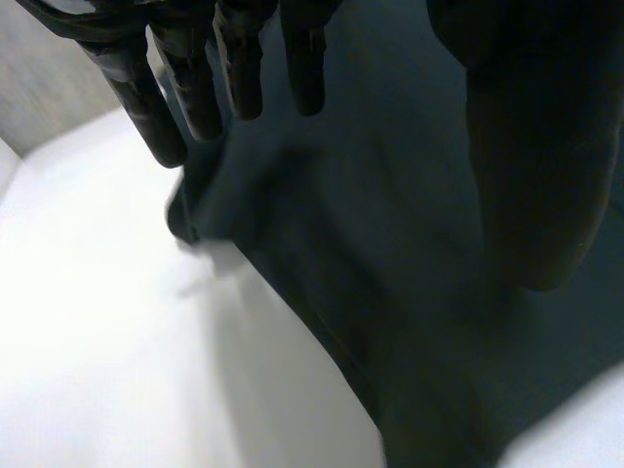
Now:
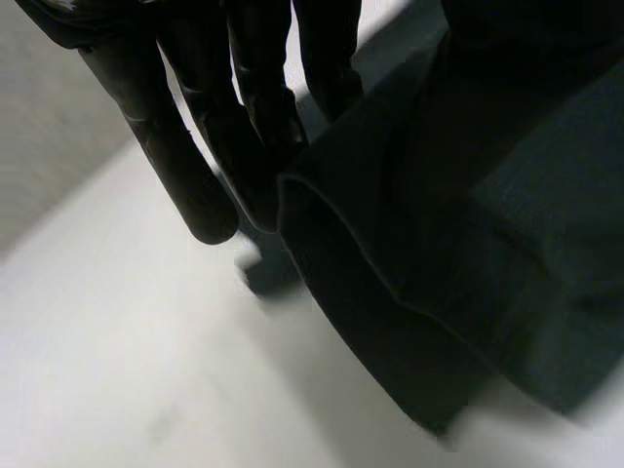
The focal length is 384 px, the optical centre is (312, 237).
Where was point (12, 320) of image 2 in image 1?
[75, 177]
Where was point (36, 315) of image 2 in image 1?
[98, 177]
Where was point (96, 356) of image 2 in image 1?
[144, 220]
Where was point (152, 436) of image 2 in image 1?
[181, 295]
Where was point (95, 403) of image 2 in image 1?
[133, 257]
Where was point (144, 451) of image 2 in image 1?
[170, 305]
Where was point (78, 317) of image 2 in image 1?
[136, 186]
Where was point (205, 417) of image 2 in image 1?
[237, 292]
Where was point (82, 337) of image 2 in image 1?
[135, 203]
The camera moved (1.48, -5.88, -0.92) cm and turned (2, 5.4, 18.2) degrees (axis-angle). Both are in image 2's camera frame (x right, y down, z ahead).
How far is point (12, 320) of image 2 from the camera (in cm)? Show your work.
In image 1: (75, 177)
Lens distortion: small
Corrected for the turn = (75, 177) rotated by (-2, -5.4, -18.2) degrees = (17, 275)
Disparity in y = 275 − 320 = -45 px
Pixels from centre = 275 − 237 = 38 px
Depth = (focal length × move down − pixels from centre × move ahead) ÷ disparity = (384 × (-5.88) − 38 × (-0.92)) ÷ (-45) = (-2257.92 − (-34.96)) ÷ (-45) = -2222.96 ÷ (-45) = 49.4 cm
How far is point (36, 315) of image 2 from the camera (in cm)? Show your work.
In image 1: (98, 177)
Lens distortion: small
Corrected for the turn = (98, 177) rotated by (-2, -5.4, -18.2) degrees = (42, 267)
Disparity in y = 267 − 315 = -48 px
Pixels from centre = 267 − 237 = 30 px
Depth = (focal length × move down − pixels from centre × move ahead) ÷ disparity = (384 × (-5.88) − 30 × (-0.92)) ÷ (-48) = (-2257.92 − (-27.6)) ÷ (-48) = -2230.32 ÷ (-48) = 46.5 cm
